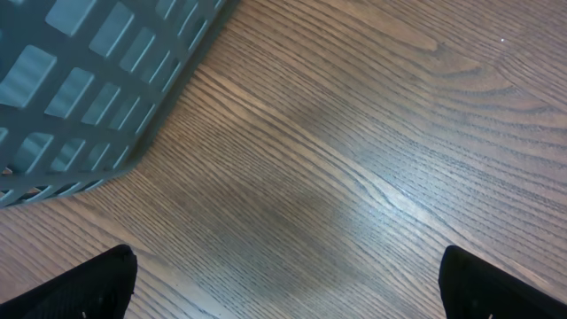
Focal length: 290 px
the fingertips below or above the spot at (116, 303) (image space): Above.
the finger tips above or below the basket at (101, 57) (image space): Below.
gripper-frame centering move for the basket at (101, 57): Left 0.089 m, up 0.056 m.
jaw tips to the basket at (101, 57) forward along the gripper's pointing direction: 0.077 m.
